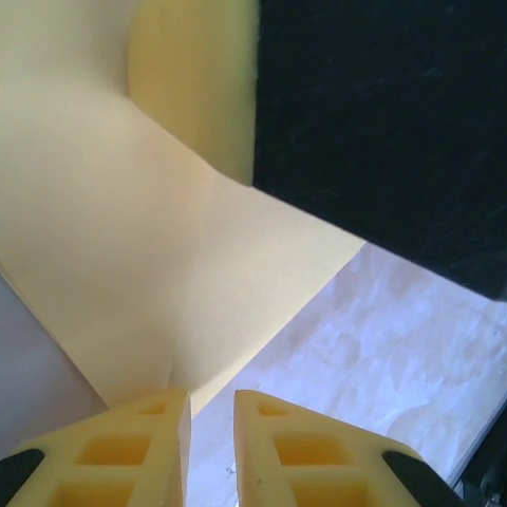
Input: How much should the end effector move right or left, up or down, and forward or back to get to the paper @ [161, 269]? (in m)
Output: 0.012 to the left / 0.029 up / 0.012 forward
